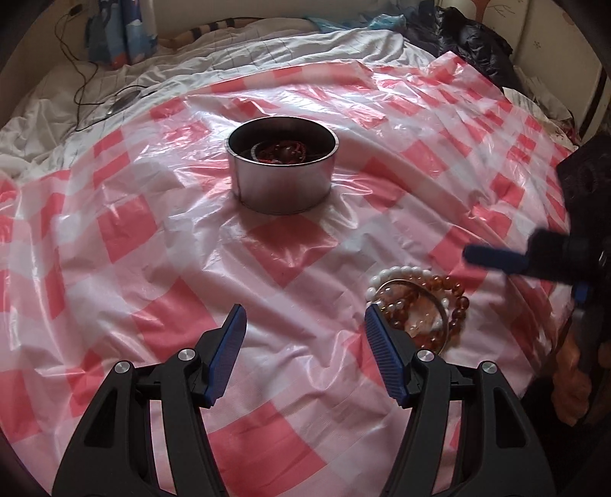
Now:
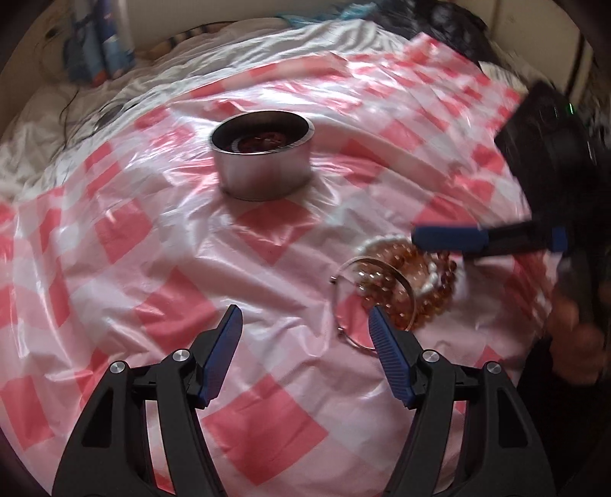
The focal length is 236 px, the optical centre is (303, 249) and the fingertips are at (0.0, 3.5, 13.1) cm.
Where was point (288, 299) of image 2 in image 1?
[297, 327]
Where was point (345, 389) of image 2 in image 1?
[348, 422]
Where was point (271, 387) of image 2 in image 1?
[271, 415]
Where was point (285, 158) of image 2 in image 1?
[306, 172]
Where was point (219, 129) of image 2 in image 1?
[238, 131]
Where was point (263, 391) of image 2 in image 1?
[262, 418]
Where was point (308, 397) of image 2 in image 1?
[309, 429]
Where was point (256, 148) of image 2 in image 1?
[275, 156]
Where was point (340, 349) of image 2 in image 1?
[347, 382]
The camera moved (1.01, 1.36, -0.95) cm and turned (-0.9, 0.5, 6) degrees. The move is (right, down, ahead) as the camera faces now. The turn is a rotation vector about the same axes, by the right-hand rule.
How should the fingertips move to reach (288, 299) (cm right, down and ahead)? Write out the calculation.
In image 1: (297, 327)
Lens distortion: too large to triangulate
Depth ~ 15.7 cm
Right of the camera = (x - centre x) * depth / focal length = (288 - 303) * 15.7 / 236 = -1.0 cm
Down from the camera = (y - centre y) * depth / focal length = (299 - 249) * 15.7 / 236 = 3.3 cm
From the fingertips = (right, down, depth) - fingertips = (-1.0, 3.3, 15.7) - (0.0, 3.5, 13.1) = (-1.0, -0.2, 2.6) cm
Between the fingers? no
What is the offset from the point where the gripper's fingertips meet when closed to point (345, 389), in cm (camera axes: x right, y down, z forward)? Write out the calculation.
In image 1: (348, 422)
Lens distortion: too large to triangulate
Depth ~ 11.5 cm
Right of the camera ~ 2.4 cm
Down from the camera ~ 7.9 cm
From the fingertips = (right, down, depth) - fingertips = (2.4, 7.9, 11.5) - (0.0, 3.5, 13.1) = (2.4, 4.4, -1.6) cm
Between the fingers? no
